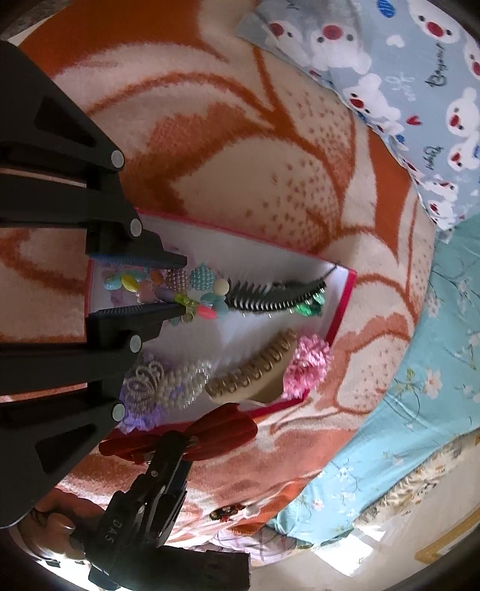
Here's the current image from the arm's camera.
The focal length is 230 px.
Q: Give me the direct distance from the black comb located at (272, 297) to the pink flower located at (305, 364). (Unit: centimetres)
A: ~11.7 centimetres
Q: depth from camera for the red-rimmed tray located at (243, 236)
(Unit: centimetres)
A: It's roughly 17.8 centimetres from the lens.
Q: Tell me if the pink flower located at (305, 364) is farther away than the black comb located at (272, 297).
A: Yes
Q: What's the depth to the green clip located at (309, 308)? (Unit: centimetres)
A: It's about 25.7 centimetres away.
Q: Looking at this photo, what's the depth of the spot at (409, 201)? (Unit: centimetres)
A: That's 31.8 centimetres.
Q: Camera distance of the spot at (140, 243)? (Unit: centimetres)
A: About 8.3 centimetres from the camera.
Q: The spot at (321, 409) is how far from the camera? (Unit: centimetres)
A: About 40.4 centimetres from the camera.
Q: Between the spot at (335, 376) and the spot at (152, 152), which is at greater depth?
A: The spot at (335, 376) is farther.
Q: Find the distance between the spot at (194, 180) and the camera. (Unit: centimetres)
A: 15.8 centimetres or so.
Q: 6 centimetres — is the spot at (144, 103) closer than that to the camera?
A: No
